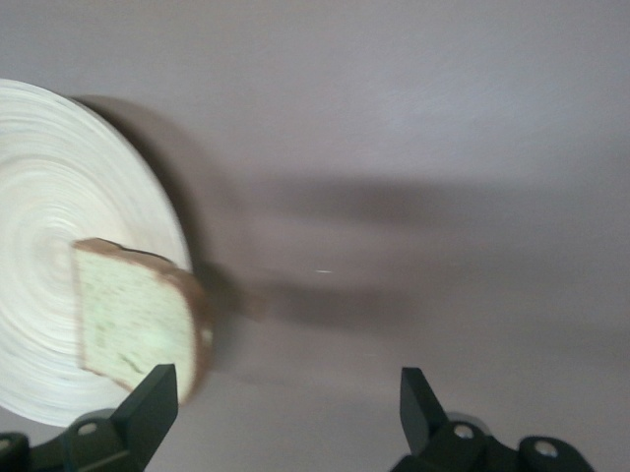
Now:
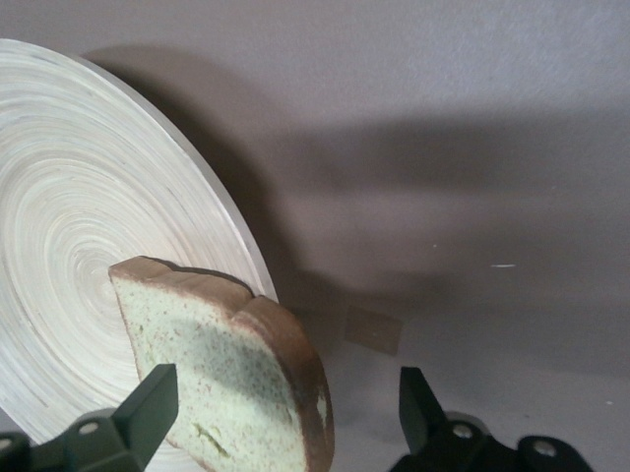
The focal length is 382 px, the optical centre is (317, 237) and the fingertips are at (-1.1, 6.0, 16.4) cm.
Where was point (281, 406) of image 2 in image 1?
[184, 332]
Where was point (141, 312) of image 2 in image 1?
[94, 275]
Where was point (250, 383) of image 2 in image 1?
[166, 319]
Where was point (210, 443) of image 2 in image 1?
[128, 365]
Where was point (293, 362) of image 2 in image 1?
[196, 306]
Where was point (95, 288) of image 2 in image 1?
[50, 257]
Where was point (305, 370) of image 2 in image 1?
[200, 313]
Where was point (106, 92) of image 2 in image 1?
[100, 130]
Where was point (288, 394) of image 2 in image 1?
[190, 325]
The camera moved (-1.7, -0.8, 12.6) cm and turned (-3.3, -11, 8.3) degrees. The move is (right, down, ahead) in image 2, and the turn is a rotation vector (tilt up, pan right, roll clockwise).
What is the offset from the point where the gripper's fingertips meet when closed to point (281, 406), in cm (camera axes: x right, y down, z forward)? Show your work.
Match in image 1: (184, 332)
Lens distortion: small
Corrected for the turn = (184, 332) rotated by (3.3, 11, -8.3) degrees = (275, 317)
Parallax in y = 317 - 406 = -89 px
Pixels from centre = 317 - 237 = 80 px
Depth = (focal length · move down - pixels from centre · move ahead) / parallax = (382 · (-0.8) - 80 · 12.6) / (-89) = (-305.6 - 1008) / (-89) = -1313.6 / (-89) = 14.8 cm
Right of the camera = (x - centre x) · depth / focal length = (281 - 317) · 14.8 / 382 = -1.4 cm
Down from the camera = (y - centre y) · depth / focal length = (406 - 237) · 14.8 / 382 = 6.5 cm
From the fingertips = (right, down, depth) - fingertips = (-1.4, 6.5, 14.8) - (-1.1, 6.0, 16.4) = (-0.3, 0.5, -1.6) cm
If I closed now, would that point be between the fingertips? yes
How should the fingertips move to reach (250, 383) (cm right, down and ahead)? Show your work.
Match in image 1: (166, 319)
Lens distortion: small
Corrected for the turn = (166, 319) rotated by (3.3, 11, -8.3) degrees = (257, 307)
Parallax in y = 307 - 383 = -76 px
Pixels from centre = 307 - 237 = 70 px
Depth = (focal length · move down - pixels from centre · move ahead) / parallax = (382 · (-0.8) - 70 · 12.6) / (-76) = (-305.6 - 882) / (-76) = -1187.6 / (-76) = 15.6 cm
Right of the camera = (x - centre x) · depth / focal length = (250 - 317) · 15.6 / 382 = -2.7 cm
Down from the camera = (y - centre y) · depth / focal length = (383 - 237) · 15.6 / 382 = 6.0 cm
From the fingertips = (right, down, depth) - fingertips = (-2.7, 6.0, 15.6) - (-1.1, 6.0, 16.4) = (-1.6, 0.0, -0.8) cm
If I closed now, would that point be between the fingertips? yes
